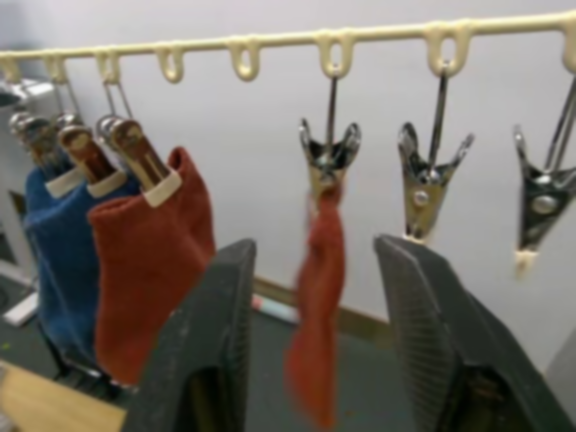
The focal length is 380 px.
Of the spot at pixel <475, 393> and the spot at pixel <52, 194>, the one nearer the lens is the spot at pixel <475, 393>.
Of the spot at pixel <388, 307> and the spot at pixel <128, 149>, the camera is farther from the spot at pixel <128, 149>.
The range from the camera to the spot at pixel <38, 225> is 23.5 centimetres.
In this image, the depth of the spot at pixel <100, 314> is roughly 23.2 centimetres.
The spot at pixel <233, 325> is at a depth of 6.7 centimetres.
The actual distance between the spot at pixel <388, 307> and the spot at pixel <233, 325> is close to 4.7 centimetres.
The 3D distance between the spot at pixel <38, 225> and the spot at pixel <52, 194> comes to 2.2 centimetres.
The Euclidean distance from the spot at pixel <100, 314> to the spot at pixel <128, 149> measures 10.5 centimetres.
